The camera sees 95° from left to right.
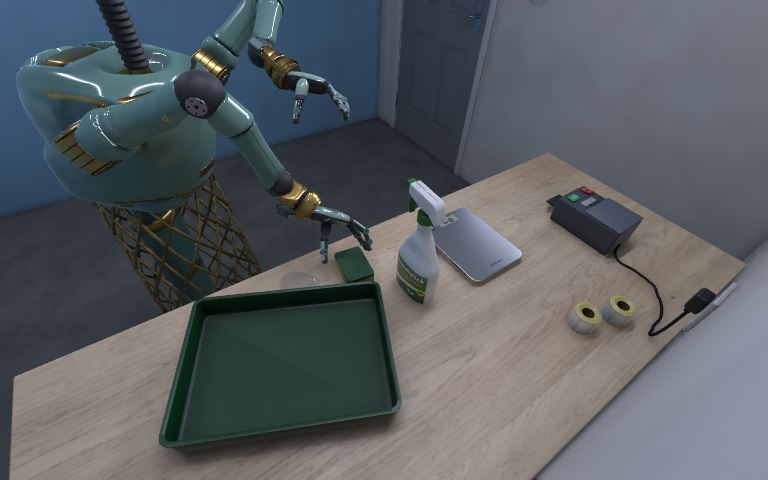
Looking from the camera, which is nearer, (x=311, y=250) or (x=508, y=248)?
(x=508, y=248)

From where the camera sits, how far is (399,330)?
730mm

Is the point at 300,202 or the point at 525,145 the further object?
the point at 525,145

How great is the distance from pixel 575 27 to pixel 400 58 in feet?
4.633

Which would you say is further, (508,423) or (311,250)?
(311,250)

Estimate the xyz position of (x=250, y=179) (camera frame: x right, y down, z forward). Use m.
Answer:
(-0.954, -0.432, 2.541)

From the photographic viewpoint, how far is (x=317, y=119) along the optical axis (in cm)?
298.1

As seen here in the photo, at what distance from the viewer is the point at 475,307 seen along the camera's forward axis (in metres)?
0.778

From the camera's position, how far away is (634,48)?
1479mm

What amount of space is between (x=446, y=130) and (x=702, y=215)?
1.604 meters

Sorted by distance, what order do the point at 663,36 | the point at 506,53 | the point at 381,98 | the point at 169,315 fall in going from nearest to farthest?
the point at 169,315, the point at 663,36, the point at 506,53, the point at 381,98

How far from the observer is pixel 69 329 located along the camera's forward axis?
1.657 meters

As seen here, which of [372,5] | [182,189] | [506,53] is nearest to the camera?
[182,189]

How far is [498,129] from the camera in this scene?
221.8 cm

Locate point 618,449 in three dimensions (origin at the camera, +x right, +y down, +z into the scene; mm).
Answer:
(170, 152, 258)

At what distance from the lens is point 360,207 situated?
237.2 centimetres

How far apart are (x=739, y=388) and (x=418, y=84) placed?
2824mm

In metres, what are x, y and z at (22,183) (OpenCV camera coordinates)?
(-2.160, -0.338, 2.125)

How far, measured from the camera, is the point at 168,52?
28.99 inches

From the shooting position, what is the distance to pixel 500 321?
755 millimetres

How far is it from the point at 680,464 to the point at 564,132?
6.636 ft

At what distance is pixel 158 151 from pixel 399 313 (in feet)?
1.923

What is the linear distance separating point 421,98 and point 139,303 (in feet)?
7.447
